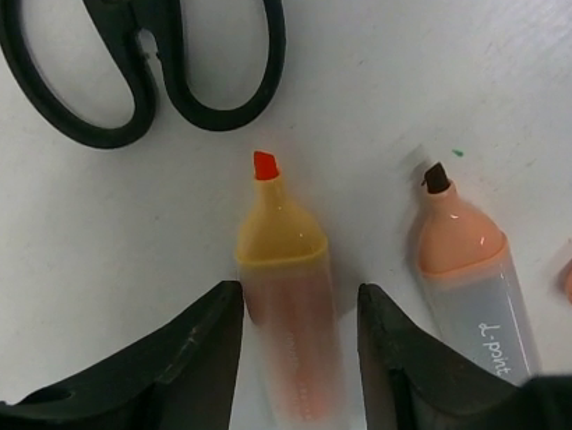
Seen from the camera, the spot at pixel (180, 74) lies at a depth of 4.7 inches.
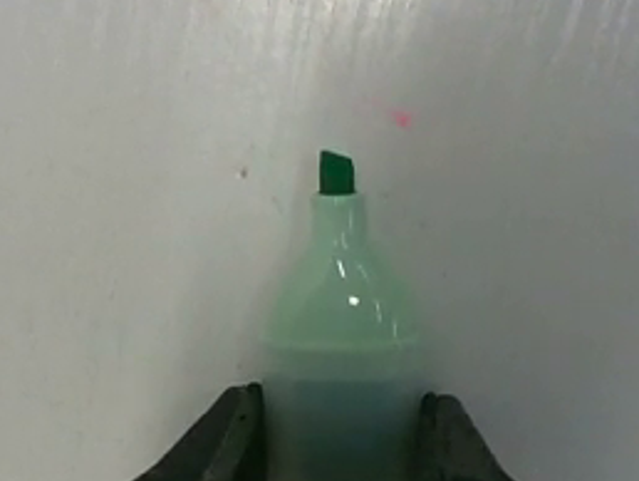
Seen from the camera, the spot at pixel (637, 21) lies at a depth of 5.3 inches.
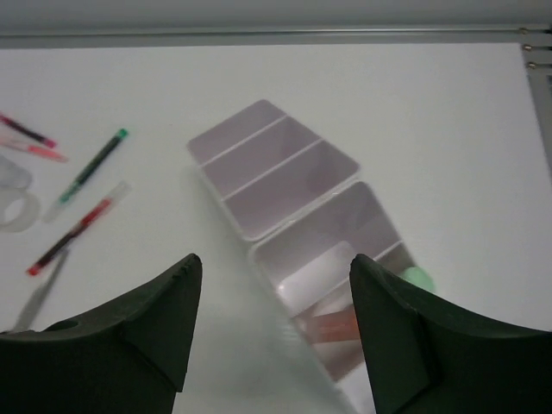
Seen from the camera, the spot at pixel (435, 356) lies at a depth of 2.7 inches.
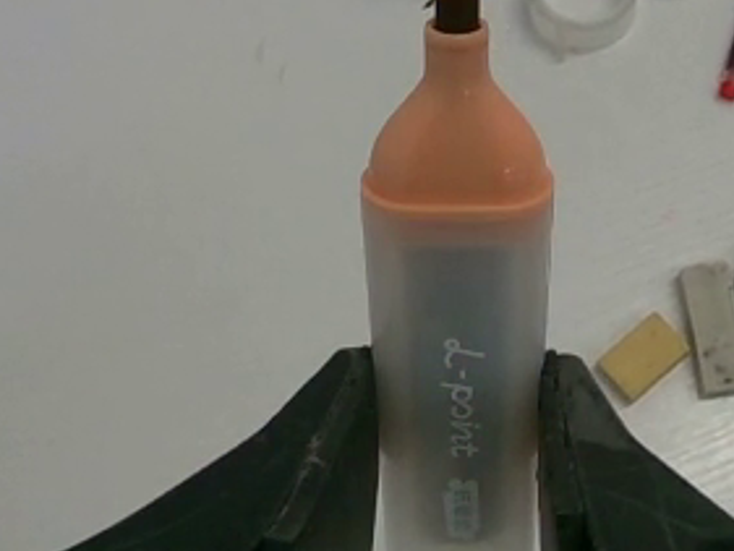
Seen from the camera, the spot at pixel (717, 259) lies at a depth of 16.5 inches.
